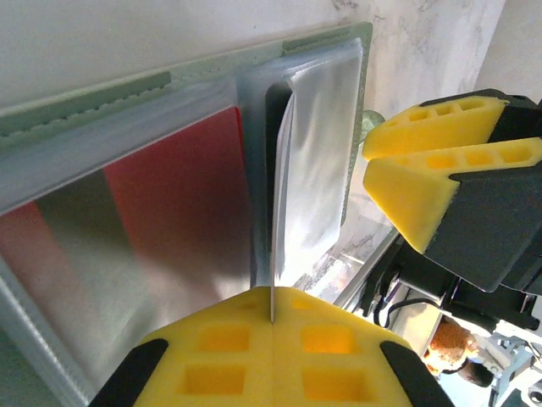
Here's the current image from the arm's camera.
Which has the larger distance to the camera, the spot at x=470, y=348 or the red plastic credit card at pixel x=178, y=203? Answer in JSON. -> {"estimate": "spot at x=470, y=348"}
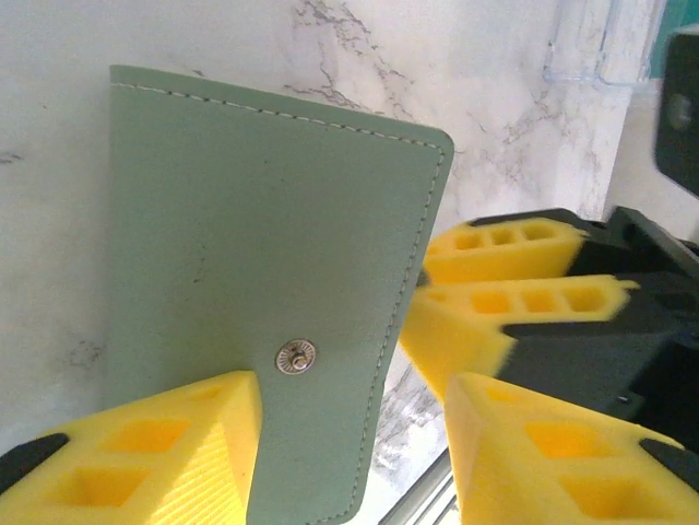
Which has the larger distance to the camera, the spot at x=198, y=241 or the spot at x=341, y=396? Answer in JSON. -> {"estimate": "spot at x=341, y=396"}
